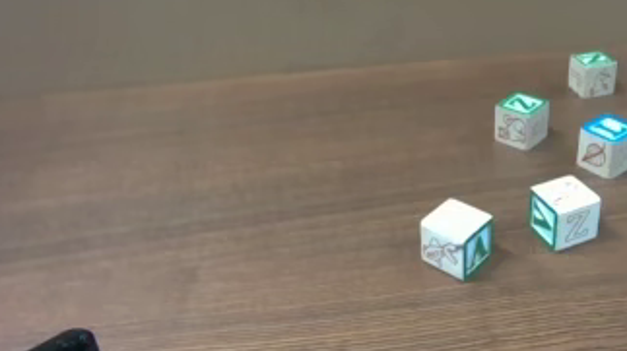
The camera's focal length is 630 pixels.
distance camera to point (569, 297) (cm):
32
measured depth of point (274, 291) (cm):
36
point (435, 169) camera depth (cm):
44
